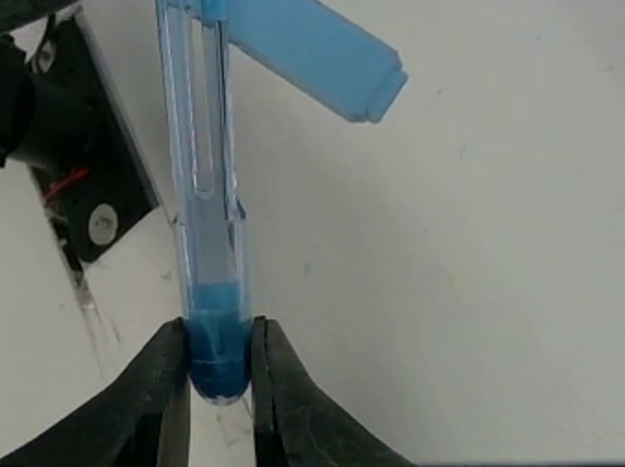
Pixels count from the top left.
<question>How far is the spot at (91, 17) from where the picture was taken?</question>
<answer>Its depth is about 55.8 cm.</answer>
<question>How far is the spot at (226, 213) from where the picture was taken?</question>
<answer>Its depth is about 12.5 cm.</answer>
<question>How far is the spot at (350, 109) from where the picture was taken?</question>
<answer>Its depth is about 12.4 cm.</answer>
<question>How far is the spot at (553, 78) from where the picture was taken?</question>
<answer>Its depth is about 35.3 cm.</answer>
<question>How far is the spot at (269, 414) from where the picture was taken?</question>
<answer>Its depth is about 9.3 cm.</answer>
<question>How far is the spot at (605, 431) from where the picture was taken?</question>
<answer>Its depth is about 31.7 cm.</answer>
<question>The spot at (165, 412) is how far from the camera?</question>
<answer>Maybe 9.4 cm.</answer>
